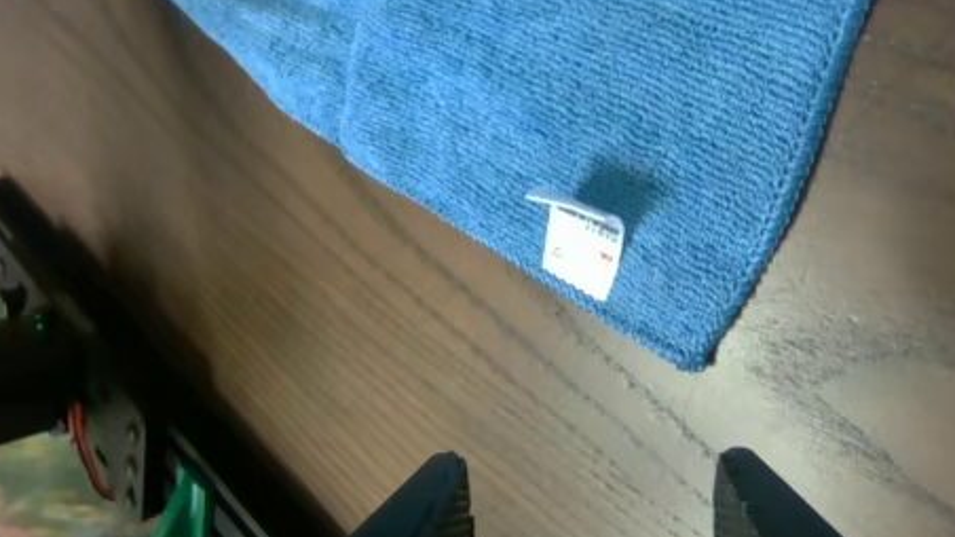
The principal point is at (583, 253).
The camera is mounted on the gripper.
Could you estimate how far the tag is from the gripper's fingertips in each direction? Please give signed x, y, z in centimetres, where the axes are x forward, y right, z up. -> (8.0, 0.0, 3.6)
